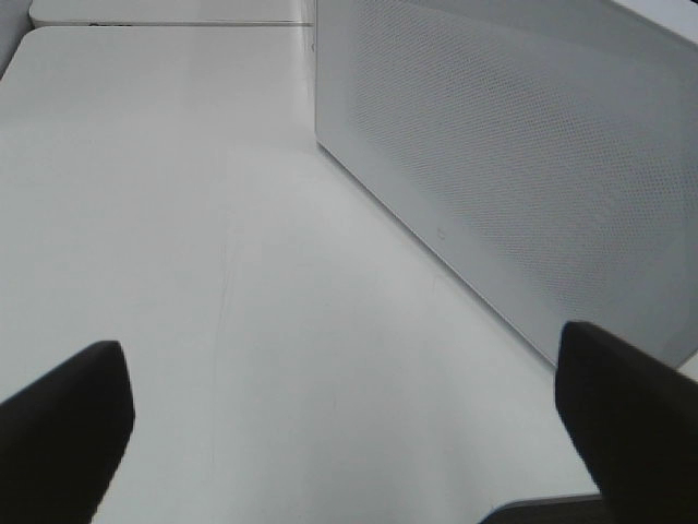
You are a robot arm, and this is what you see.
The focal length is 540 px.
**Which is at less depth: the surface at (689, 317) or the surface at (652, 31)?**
surface at (652, 31)

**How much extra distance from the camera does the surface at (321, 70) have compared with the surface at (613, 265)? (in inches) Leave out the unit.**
6.5

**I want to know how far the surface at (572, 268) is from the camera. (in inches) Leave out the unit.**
13.0

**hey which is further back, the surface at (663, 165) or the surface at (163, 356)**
surface at (163, 356)

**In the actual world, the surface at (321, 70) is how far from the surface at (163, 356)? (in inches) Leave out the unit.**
10.5

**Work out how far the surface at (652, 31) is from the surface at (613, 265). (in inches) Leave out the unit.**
5.1

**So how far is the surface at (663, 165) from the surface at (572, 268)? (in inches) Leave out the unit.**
3.7

